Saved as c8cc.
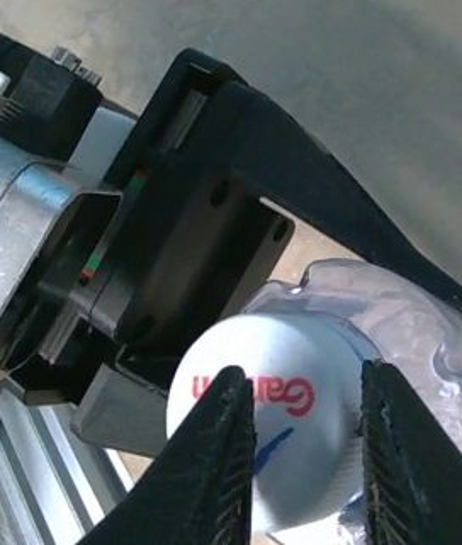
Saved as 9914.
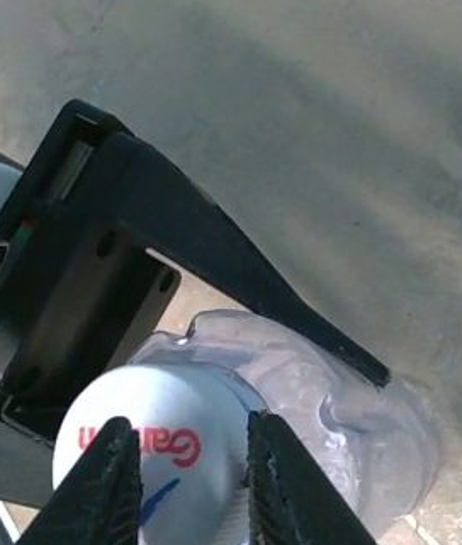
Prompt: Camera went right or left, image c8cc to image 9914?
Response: Right.

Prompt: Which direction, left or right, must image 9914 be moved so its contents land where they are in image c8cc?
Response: Right.

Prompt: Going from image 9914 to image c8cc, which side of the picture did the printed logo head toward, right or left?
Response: Right.

